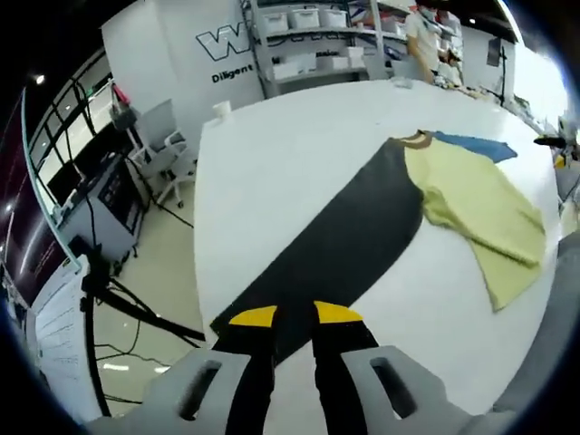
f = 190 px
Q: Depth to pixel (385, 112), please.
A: 49.5 cm.
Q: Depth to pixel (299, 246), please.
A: 24.3 cm.
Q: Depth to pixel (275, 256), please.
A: 24.1 cm.
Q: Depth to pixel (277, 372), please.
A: 14.5 cm.
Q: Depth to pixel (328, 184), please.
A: 31.2 cm.
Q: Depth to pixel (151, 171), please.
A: 138.2 cm.
